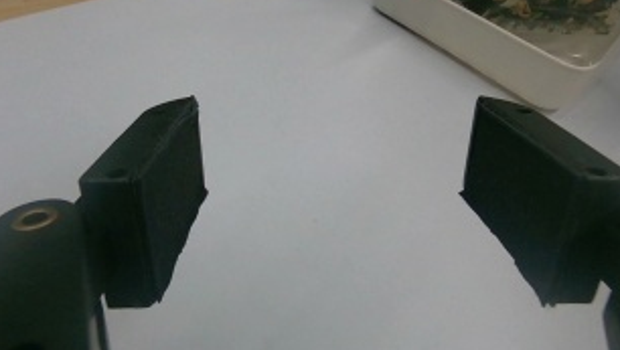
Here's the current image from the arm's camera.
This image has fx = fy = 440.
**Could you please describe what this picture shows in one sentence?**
Two dark gripper fingers are held open above a plain, pale surface, with part of a light-coloured container holding something green and brown in the top right corner.

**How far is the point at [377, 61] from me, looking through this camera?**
Around 15.1 inches

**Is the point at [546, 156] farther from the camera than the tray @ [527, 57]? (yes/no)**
No

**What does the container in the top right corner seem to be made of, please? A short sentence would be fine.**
It seems to be made of smooth, hard plastic or ceramic.

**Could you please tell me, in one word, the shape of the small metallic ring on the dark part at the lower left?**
Round

